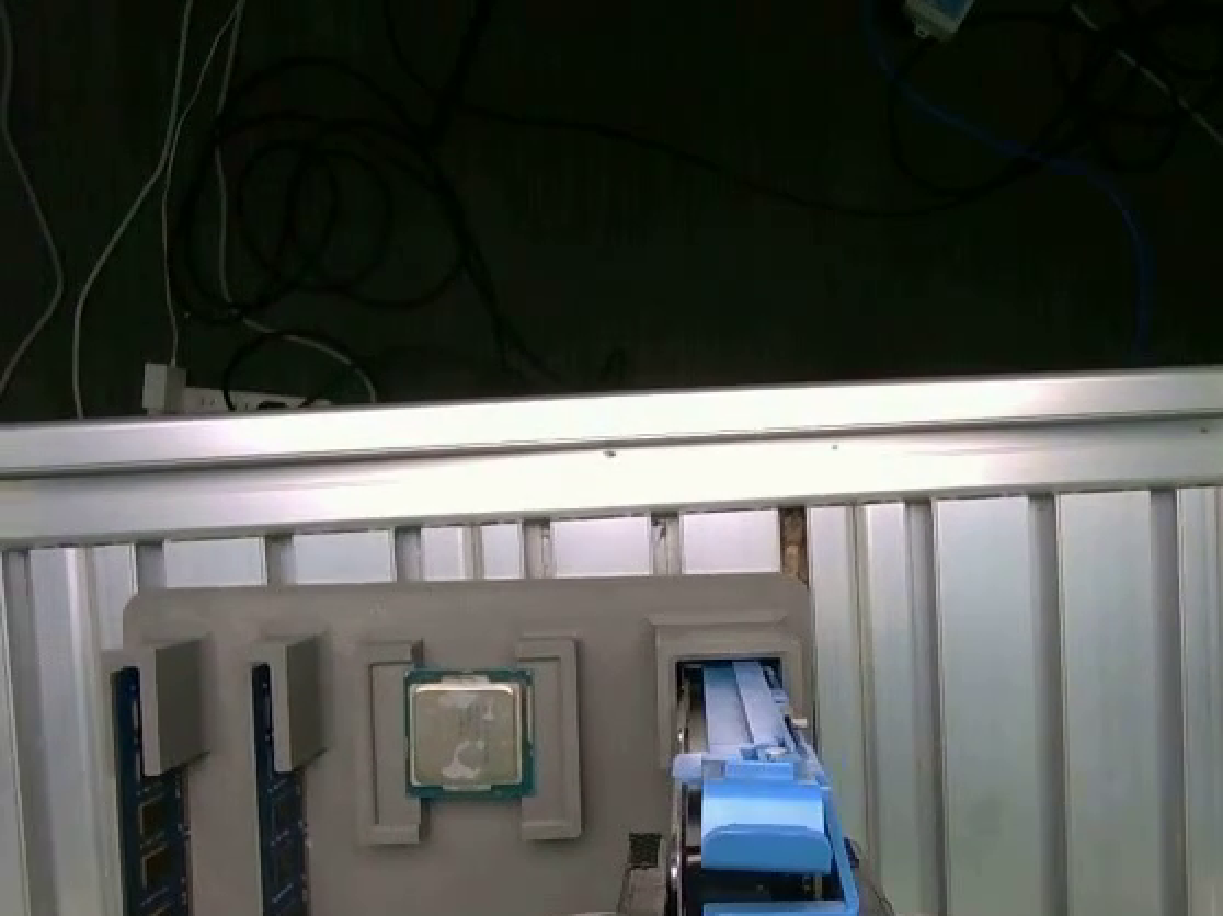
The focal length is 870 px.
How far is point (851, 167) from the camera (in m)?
1.104
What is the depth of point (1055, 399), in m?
0.275
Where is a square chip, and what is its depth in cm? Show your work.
Location: (465, 717)
Endpoints: (408, 733), (529, 733)
Size in the image = 529 − 408 = 121 px
True size ≈ 3.5 cm
Distance = focal length × true size / size in the image = 870 × 3.5 / 121 = 25.2 cm
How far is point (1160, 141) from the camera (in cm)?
112.0
